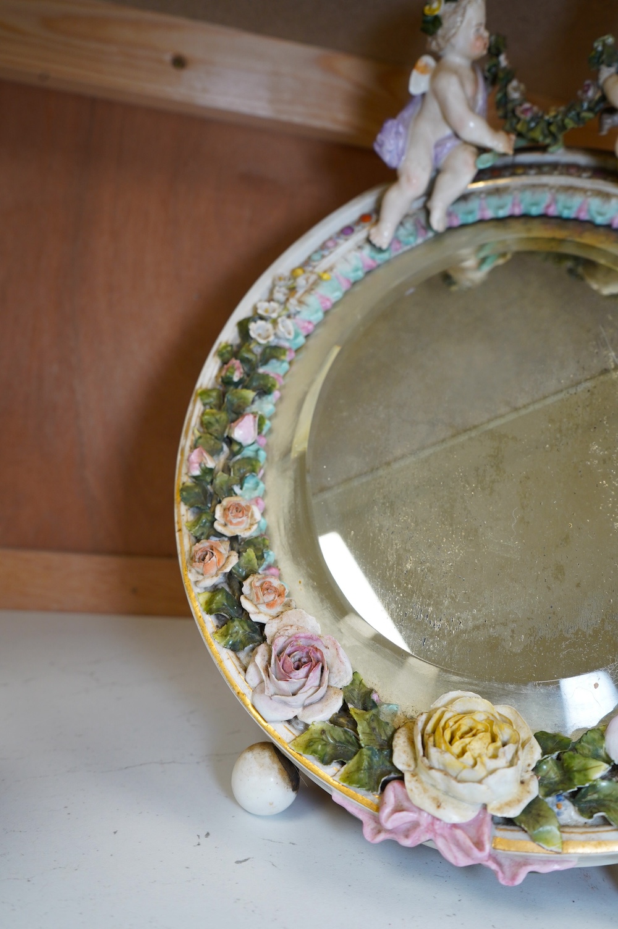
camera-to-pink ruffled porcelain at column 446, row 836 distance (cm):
41.0
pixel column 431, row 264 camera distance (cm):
55.5
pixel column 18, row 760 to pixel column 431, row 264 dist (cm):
30.3
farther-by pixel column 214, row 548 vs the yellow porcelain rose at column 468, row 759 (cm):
7.7
